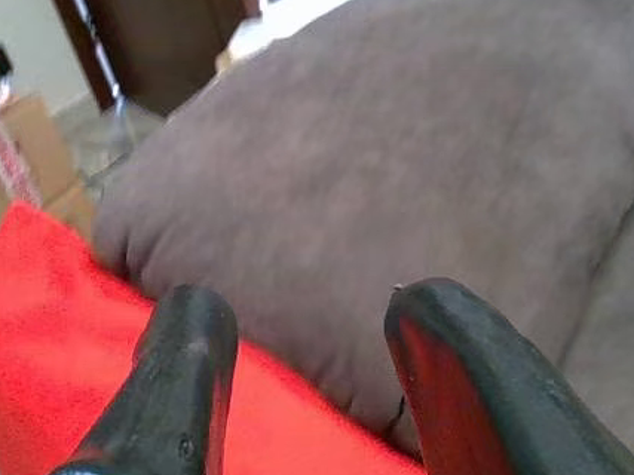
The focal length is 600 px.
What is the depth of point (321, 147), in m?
0.305
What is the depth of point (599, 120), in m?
0.354
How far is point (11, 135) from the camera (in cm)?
102.7
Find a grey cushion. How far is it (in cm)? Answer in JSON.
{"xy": [468, 123], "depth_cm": 31.6}
